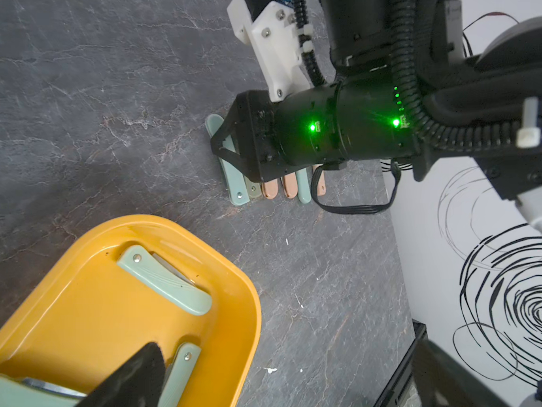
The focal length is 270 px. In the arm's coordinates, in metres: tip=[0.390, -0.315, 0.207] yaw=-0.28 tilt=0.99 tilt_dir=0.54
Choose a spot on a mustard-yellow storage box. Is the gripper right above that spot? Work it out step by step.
Mustard-yellow storage box: at (95, 303)
Going straight down, the gripper lands at: (126, 297)
Error right in the picture ≈ -0.021 m
Error up in the picture ≈ -0.003 m
Picture right, in the arm's axes = (cos(yaw), sin(yaw)) = (cos(-0.28), sin(-0.28)) = (0.961, -0.276)
Picture up, in the arm's axes = (-sin(yaw), cos(yaw)) = (0.276, 0.961)
Move = error right × picture right + error up × picture up = -0.021 × (0.961, -0.276) + (-0.003) × (0.276, 0.961) = (-0.021, 0.003) m
Goal = tip + move = (0.390, -0.315) + (-0.021, 0.003) = (0.369, -0.312) m
Length of the move = √((-0.021)² + 0.003²) = 0.021 m
Lined up (within 0.02 m)? 0.021 ≥ 0.02, so no
